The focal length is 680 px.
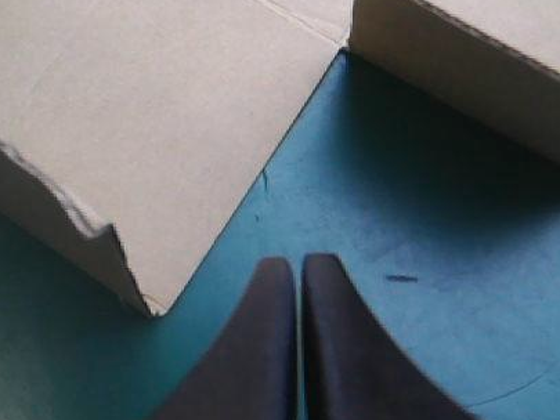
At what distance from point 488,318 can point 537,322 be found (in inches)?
0.59

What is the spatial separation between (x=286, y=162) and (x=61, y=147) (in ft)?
0.23

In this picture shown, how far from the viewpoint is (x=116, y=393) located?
0.660 feet

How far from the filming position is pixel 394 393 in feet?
0.26

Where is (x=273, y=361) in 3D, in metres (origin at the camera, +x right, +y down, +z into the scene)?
(-0.001, 0.018, 0.086)

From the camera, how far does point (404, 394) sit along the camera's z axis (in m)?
0.08

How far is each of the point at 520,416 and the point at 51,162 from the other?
0.520 feet

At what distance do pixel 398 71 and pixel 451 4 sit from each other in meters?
0.03

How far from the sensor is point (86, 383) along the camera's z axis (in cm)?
20.1

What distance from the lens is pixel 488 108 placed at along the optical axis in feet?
0.70

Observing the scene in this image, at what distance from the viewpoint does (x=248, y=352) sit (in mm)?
88

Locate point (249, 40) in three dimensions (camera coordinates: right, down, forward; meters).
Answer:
(-0.010, -0.057, 0.225)

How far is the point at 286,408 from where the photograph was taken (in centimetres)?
8.4

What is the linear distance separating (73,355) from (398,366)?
141mm

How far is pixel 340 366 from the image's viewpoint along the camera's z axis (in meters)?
0.08

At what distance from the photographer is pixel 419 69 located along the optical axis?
21.6cm

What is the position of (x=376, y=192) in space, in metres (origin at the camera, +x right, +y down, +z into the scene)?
(0.031, -0.006, 0.218)

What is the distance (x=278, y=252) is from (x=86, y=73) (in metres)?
0.08
